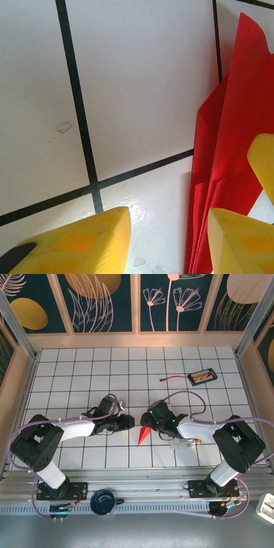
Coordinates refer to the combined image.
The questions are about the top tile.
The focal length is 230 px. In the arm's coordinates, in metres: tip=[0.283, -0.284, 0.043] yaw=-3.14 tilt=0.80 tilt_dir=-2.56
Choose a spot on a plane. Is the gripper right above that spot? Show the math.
Plane: pixel (254, 115)
Where the gripper would land: (125, 198)
Error right in the image ≈ 0.105 m
Error up in the image ≈ 0.044 m
Image right, in the arm's axes = (cos(yaw), sin(yaw)) = (cos(-3.14), sin(-3.14)) = (-1.000, -0.002)
Image up, in the arm's axes = (-sin(yaw), cos(yaw)) = (0.002, -1.000)
Move = error right × image right + error up × image up = 0.105 × (-1.000, -0.002) + 0.044 × (0.002, -1.000) = (-0.105, -0.044) m
Goal = tip + move = (0.283, -0.284) + (-0.105, -0.044) = (0.178, -0.328) m
Length of the move = √((-0.105)² + (-0.044)²) = 0.114 m
Lined up (within 0.02 m)? 0.114 ≥ 0.02, so no
